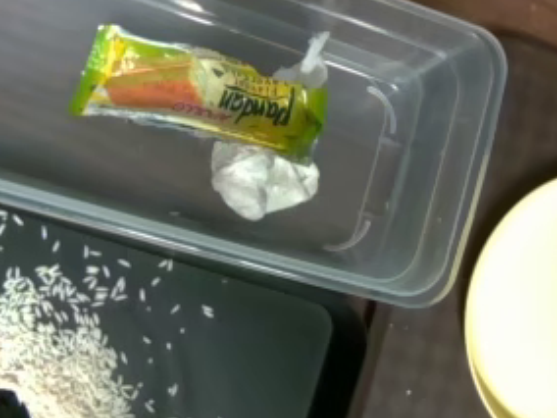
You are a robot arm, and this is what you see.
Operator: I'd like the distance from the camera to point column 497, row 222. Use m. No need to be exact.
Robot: Point column 497, row 222 sits about 0.40 m away.
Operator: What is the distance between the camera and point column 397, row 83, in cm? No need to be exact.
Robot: The depth is 38 cm.
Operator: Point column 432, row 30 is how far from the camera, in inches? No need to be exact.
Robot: That's 12 in.
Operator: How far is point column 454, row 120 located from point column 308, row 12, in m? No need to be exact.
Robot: About 0.10 m apart.
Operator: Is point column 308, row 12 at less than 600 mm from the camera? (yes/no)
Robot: yes
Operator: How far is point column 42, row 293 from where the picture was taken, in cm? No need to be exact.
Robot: Approximately 36 cm.
